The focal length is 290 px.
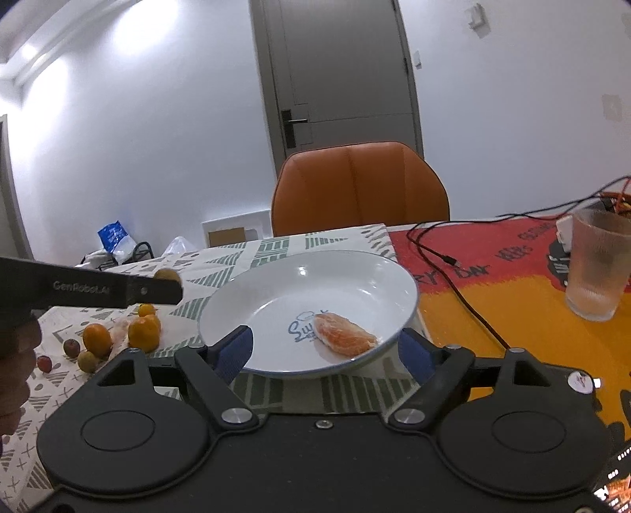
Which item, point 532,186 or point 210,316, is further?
point 532,186

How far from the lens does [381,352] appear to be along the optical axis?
0.653ft

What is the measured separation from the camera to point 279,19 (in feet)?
4.30

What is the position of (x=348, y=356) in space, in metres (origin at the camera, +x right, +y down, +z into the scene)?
(0.019, 0.078, 0.231)

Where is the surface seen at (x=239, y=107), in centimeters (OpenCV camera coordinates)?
(-50.2, -90.9, 153.1)

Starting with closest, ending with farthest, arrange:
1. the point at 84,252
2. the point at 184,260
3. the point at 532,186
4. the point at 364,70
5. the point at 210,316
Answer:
1. the point at 210,316
2. the point at 184,260
3. the point at 532,186
4. the point at 364,70
5. the point at 84,252

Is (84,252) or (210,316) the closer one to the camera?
(210,316)

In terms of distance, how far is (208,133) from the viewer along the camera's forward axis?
5.193 feet

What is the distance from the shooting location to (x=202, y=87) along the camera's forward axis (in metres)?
1.47

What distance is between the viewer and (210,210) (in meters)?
1.76

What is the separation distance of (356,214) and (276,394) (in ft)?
2.17

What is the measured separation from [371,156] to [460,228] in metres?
0.40

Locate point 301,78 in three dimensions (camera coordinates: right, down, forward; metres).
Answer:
(-0.136, -1.057, 1.471)

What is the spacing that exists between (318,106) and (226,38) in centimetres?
75.7

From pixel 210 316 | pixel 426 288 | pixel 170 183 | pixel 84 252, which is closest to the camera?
pixel 210 316

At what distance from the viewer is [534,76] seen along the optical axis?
0.53 meters

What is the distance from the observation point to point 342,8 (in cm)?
128.8

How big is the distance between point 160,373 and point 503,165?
3.584 ft

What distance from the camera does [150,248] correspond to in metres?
1.85

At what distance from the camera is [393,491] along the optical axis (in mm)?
36

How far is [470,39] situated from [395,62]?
76.6 centimetres

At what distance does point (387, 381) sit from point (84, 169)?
2.46m

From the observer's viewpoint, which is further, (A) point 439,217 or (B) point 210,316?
(A) point 439,217
